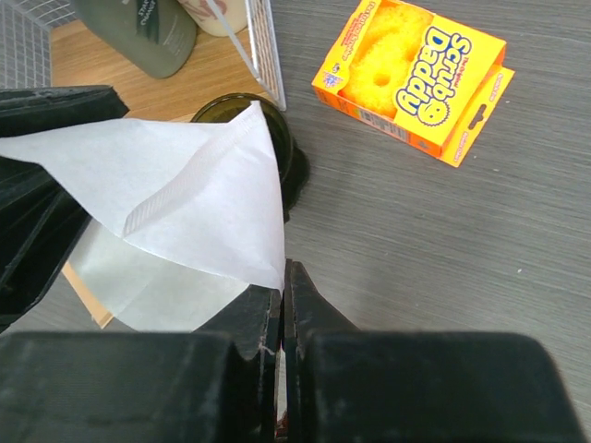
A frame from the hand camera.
**Question:** How far from the camera would you say the point at [136, 61] is?
**Answer:** Roughly 16.4 inches from the viewpoint.

**Question:** Determine whether the orange Scrub Daddy box @ [410, 69] or the filter @ [183, 198] is closer to the camera.
**Answer:** The filter, it seems.

**Question:** So is the point at [397, 314] further from the camera than 9 inches, would you say?
**Answer:** yes

**Question:** Tell me which of the point at [108, 281] and the point at [230, 152] sits nearer to the lens.
**Answer:** It looks like the point at [230, 152] is nearer.

**Question:** Identify the one closer to the camera: the point at [99, 208] or the point at [399, 312].
**Answer:** The closer one is the point at [99, 208].

**Question:** Report the depth value at the point at [270, 289].
**Answer:** 4.3 inches.

